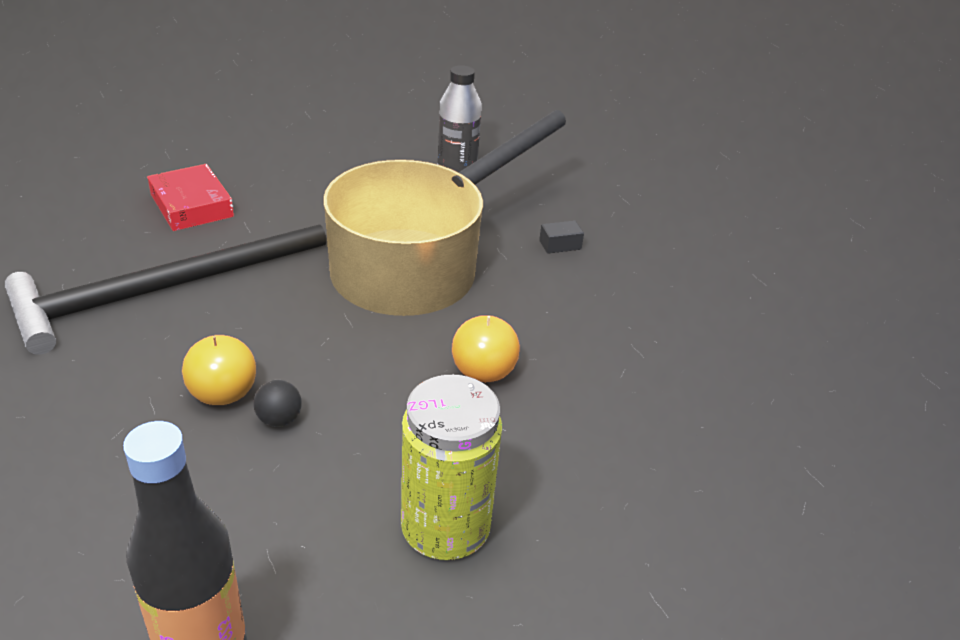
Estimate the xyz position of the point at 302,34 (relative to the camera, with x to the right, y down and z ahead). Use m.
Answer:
(-0.307, -0.493, 1.528)

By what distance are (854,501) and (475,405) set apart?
1.237 ft

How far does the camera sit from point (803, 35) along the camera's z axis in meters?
1.686

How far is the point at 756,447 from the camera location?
32.68 inches

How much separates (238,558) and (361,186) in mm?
467

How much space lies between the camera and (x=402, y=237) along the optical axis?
41.59 inches

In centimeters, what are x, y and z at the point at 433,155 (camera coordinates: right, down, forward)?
(-6.4, -22.8, 122.6)

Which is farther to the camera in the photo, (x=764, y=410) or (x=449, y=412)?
(x=764, y=410)

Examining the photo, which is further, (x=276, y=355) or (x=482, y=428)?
(x=276, y=355)

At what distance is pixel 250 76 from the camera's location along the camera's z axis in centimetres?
138.4

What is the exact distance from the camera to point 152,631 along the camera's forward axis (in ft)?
1.822

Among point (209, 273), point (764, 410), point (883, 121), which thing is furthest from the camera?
point (883, 121)

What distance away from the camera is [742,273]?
105.2 centimetres

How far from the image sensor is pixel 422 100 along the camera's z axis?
1.358 meters

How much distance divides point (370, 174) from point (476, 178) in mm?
121

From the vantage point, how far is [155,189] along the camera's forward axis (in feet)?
3.485

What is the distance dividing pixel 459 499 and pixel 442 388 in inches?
3.28
